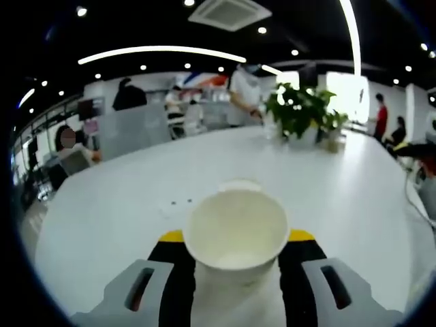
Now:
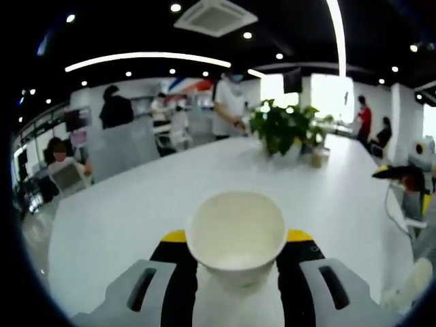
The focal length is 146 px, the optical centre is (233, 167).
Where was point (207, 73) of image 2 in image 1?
[222, 69]
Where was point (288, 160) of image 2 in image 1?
[304, 143]
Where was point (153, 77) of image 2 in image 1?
[168, 71]
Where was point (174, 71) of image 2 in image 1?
[189, 65]
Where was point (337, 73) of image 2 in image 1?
[352, 72]
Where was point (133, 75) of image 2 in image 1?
[147, 68]
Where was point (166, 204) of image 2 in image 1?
[172, 177]
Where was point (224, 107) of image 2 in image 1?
[239, 97]
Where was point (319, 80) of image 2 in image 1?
[335, 78]
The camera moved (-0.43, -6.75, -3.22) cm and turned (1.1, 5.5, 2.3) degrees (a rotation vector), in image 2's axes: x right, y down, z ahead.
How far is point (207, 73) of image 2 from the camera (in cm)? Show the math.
Same point in image 1: (222, 69)
Lens distortion: too large to triangulate
Estimated depth ≈ 479.5 cm
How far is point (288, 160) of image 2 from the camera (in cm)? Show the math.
Same point in image 1: (304, 143)
Lens distortion: too large to triangulate
Estimated depth ≈ 65.8 cm
